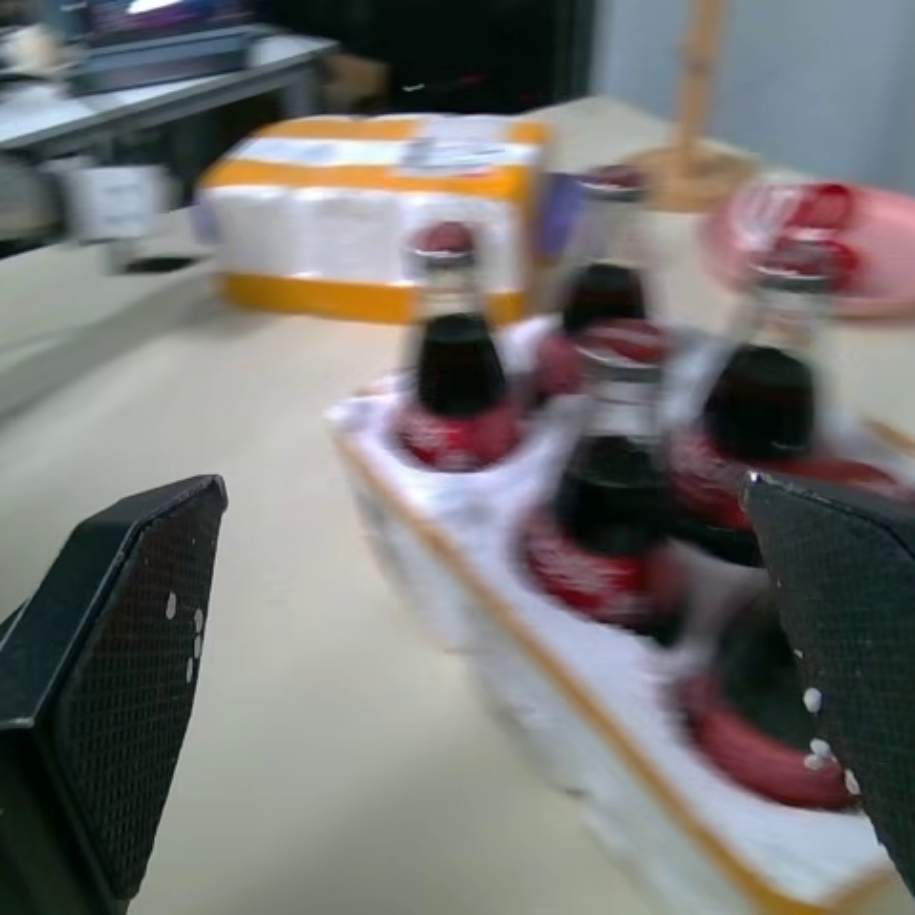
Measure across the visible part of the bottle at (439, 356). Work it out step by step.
Physical size: about 8.9 cm
Edges: (413, 252), (469, 472)
Size in pixels = sqrt((469 - 413)^2 + (472 - 252)^2) = 227 px
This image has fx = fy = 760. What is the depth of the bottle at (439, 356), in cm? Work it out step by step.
Depth = focal length * physical size / size in pixels = 760 * 8.9 / 227 = 29.8 cm
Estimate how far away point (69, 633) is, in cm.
6.2
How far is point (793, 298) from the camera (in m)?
0.242
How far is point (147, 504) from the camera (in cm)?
8.3
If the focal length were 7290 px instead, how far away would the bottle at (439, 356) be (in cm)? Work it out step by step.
Depth = focal length * physical size / size in pixels = 7290 * 8.9 / 227 = 285.8 cm
